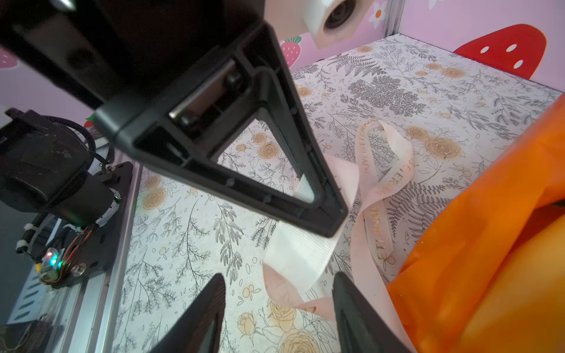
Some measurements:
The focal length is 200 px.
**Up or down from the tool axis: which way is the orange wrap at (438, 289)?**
It's down in the gripper's frame.

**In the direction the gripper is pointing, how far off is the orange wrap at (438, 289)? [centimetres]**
Approximately 2.9 centimetres.

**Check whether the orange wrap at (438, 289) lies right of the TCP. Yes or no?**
Yes.

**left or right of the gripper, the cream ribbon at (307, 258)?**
The answer is right.

